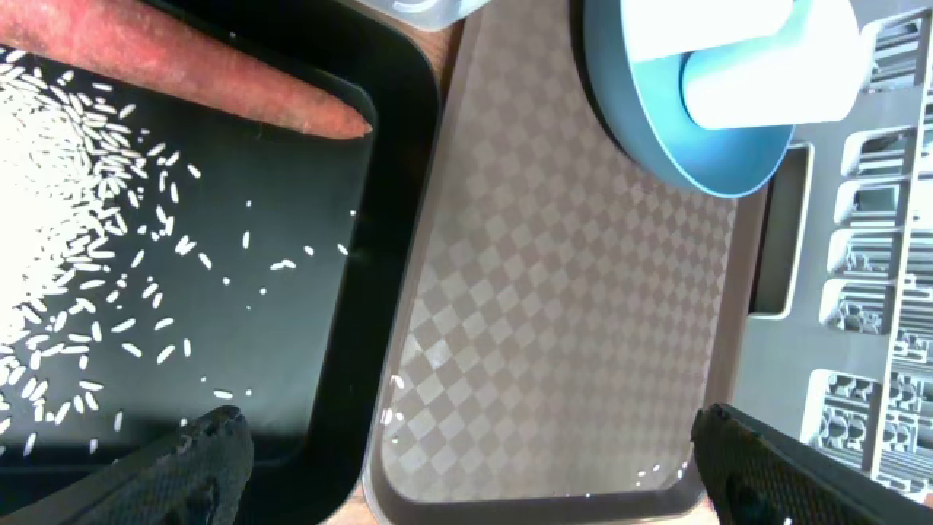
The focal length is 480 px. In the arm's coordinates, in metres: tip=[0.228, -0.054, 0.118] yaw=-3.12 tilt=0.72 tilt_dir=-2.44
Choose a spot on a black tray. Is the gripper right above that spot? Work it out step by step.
Black tray: pixel (309, 337)
Spot straight below the gripper: (300, 336)
Offset right in the picture ≈ 0.004 m
Offset up in the picture ≈ 0.000 m
Picture right, in the arm's axes = (cos(yaw), sin(yaw)) = (cos(-3.12), sin(-3.12)) = (-1.000, -0.022)
Picture up, in the arm's axes = (-sin(yaw), cos(yaw)) = (0.022, -1.000)
Move = offset right × picture right + offset up × picture up = 0.004 × (-1.000, -0.022) + 0.000 × (0.022, -1.000) = (-0.004, 0.000) m
Target = tip + move = (0.228, -0.054) + (-0.004, 0.000) = (0.224, -0.054) m
Length of the move = √((-0.004)² + 0.000²) = 0.004 m
Lined up (within 0.02 m)? 0.004 < 0.02, so yes
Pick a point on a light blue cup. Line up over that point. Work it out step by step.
Light blue cup: pixel (723, 161)
Spot straight below the gripper: (300, 336)
Offset right in the picture ≈ 0.279 m
Offset up in the picture ≈ 0.101 m
Picture right, in the arm's axes = (cos(yaw), sin(yaw)) = (cos(-3.12), sin(-3.12)) = (-1.000, -0.022)
Picture up, in the arm's axes = (-sin(yaw), cos(yaw)) = (0.022, -1.000)
Move = offset right × picture right + offset up × picture up = 0.279 × (-1.000, -0.022) + 0.101 × (0.022, -1.000) = (-0.277, -0.107) m
Target = tip + move = (0.228, -0.054) + (-0.277, -0.107) = (-0.049, -0.161) m
Length of the move = √((-0.277)² + (-0.107)²) = 0.297 m
Already lined up (within 0.02 m)? 0.297 ≥ 0.02, so no
